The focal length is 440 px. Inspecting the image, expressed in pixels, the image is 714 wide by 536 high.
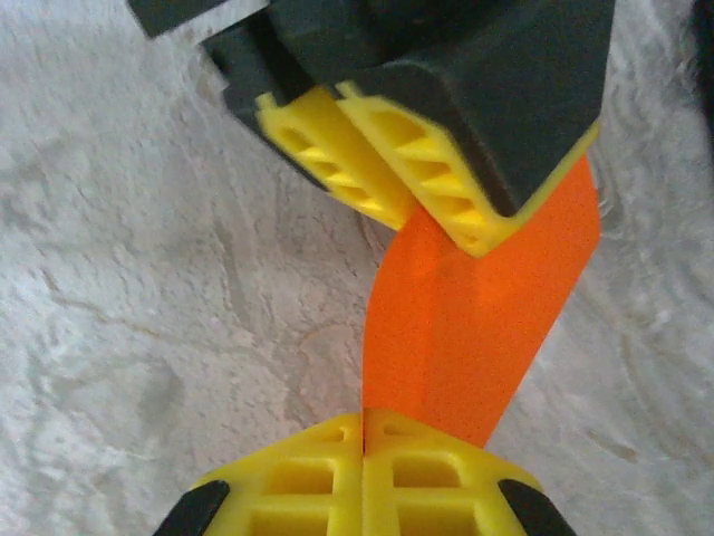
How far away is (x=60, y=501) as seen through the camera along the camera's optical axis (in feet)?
0.418

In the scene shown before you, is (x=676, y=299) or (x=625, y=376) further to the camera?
(x=676, y=299)

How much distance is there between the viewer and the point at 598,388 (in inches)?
7.19

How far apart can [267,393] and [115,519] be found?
56 millimetres

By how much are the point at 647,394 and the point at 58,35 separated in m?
0.301

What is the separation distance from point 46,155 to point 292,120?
13.3 centimetres

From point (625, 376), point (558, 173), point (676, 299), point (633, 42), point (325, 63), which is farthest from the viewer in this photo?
point (633, 42)

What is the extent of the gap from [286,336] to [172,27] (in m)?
0.105

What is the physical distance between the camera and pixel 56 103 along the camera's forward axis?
6.96 inches

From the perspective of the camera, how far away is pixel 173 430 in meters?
0.141

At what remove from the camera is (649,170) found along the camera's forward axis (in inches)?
9.54

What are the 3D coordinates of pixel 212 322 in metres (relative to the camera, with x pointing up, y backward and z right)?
(-0.019, -0.157, -0.053)

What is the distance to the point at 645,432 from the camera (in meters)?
0.180

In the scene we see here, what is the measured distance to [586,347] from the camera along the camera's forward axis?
0.189m

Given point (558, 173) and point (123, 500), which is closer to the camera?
point (558, 173)

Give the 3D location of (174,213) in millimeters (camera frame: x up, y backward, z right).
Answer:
(21, -170, -72)

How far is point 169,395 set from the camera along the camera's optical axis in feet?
0.476
